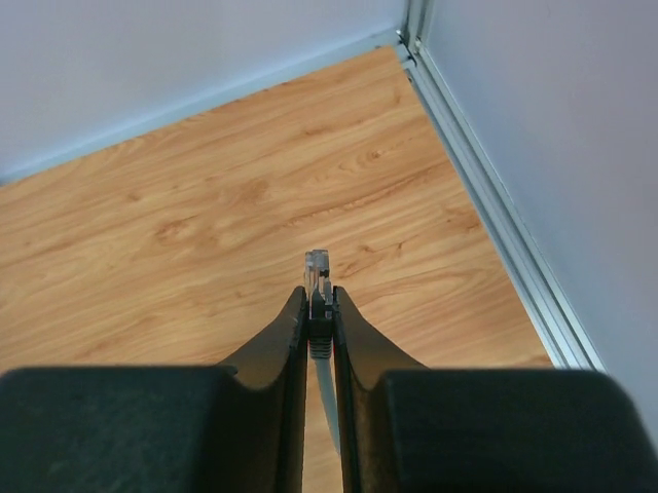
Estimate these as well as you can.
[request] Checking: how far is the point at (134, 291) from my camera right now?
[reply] Roughly 488 mm
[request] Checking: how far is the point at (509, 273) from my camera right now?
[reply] Roughly 465 mm
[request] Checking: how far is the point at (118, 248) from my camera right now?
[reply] Roughly 505 mm
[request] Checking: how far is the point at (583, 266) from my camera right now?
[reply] Roughly 399 mm
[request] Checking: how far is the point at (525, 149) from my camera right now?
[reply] Roughly 422 mm
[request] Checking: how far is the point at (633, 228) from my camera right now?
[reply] Roughly 326 mm
